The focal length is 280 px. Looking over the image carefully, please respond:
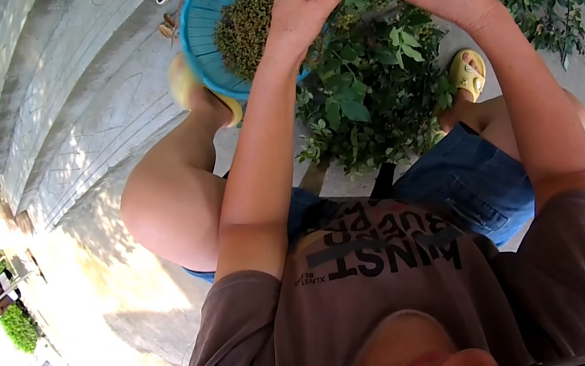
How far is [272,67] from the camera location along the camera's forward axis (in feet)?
0.89

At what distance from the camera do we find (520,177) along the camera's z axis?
273 millimetres

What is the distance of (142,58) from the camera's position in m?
0.73

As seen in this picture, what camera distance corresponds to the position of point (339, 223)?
1.242ft

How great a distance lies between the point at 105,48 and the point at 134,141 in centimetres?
33.9

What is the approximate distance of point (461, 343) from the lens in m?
0.17

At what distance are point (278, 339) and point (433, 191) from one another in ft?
1.08

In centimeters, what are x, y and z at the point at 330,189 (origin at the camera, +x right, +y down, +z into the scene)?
(12.1, 2.0, 90.1)

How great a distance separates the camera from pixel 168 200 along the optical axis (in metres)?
0.31

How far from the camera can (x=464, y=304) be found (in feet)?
0.64

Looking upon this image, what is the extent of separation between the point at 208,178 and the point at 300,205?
173 mm

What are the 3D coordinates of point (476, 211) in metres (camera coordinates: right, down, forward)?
(0.262, 0.045, 0.343)

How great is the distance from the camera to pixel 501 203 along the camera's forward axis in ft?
1.02

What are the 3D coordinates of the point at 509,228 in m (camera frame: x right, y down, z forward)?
(0.322, 0.074, 0.328)

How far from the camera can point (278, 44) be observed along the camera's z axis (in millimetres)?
259
